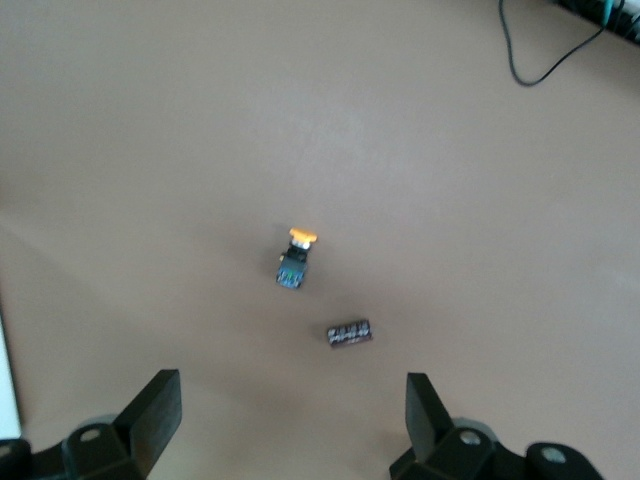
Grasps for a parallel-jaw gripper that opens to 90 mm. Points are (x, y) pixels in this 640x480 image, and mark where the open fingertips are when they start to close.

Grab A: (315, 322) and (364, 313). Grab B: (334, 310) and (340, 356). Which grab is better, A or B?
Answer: B

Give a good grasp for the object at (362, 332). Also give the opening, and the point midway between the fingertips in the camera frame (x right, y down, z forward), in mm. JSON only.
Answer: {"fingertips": [[346, 316], [353, 347]], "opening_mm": 48, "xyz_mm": [40, 132, 566]}

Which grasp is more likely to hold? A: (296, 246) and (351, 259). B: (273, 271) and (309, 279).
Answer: B

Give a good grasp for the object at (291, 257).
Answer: [[276, 250], [314, 263]]

